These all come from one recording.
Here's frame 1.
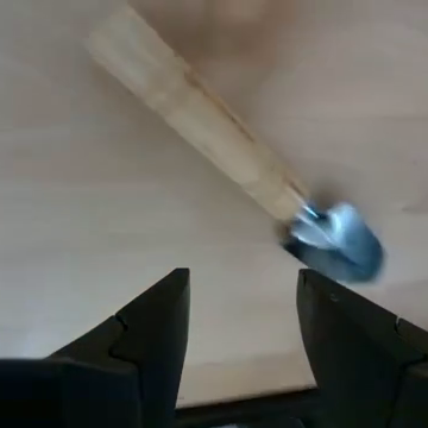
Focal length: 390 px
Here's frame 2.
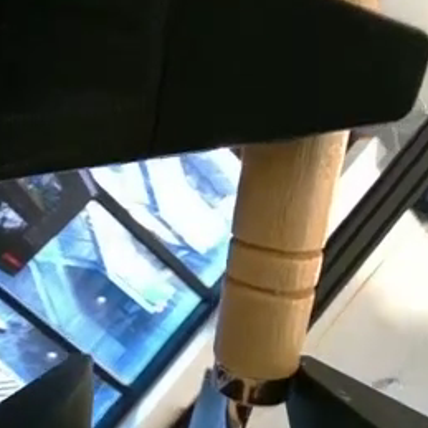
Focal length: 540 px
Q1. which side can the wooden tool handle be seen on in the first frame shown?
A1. Left

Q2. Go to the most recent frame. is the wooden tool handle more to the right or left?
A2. Right

